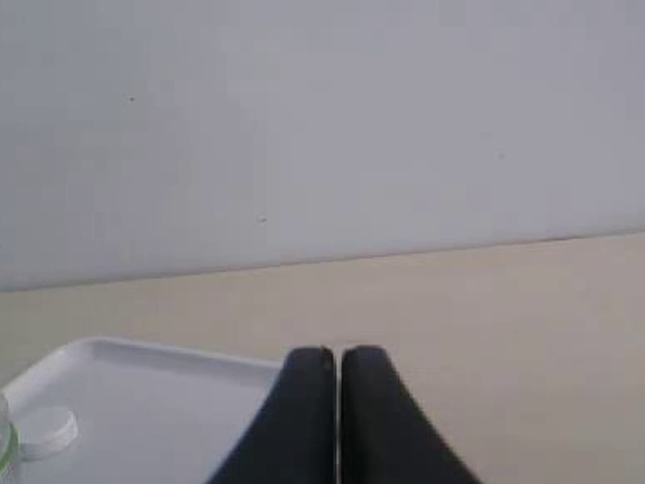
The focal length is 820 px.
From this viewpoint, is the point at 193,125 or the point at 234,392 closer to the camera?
the point at 234,392

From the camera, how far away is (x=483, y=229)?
27.89 inches

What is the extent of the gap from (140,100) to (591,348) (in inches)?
15.56

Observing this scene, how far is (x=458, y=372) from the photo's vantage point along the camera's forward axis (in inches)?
21.21

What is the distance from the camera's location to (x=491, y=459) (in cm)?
45.9

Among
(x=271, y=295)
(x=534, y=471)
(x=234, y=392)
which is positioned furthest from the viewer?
(x=271, y=295)

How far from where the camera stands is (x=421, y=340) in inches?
22.75

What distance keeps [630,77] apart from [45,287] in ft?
1.746

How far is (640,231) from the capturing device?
0.704 meters

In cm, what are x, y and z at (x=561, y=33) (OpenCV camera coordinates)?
(18.7, -16.3, 63.0)

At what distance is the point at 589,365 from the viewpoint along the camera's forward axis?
0.529 meters

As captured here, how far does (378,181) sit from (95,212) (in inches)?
9.77

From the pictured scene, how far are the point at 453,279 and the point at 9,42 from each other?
1.322 feet

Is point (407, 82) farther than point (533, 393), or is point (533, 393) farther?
point (407, 82)

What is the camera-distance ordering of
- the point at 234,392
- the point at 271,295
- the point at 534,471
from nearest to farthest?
the point at 534,471 → the point at 234,392 → the point at 271,295

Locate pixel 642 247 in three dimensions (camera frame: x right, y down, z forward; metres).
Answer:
(0.262, 0.004, 0.671)

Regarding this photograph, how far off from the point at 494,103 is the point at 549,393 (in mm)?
254

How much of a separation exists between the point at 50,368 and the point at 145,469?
14.4 cm

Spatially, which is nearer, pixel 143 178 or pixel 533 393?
pixel 533 393

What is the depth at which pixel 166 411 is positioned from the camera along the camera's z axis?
53.6 centimetres

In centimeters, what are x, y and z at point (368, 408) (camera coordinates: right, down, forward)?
(0.5, 1.8, 9.1)

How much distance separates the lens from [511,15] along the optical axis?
0.624m

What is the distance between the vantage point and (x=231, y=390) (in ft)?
1.800
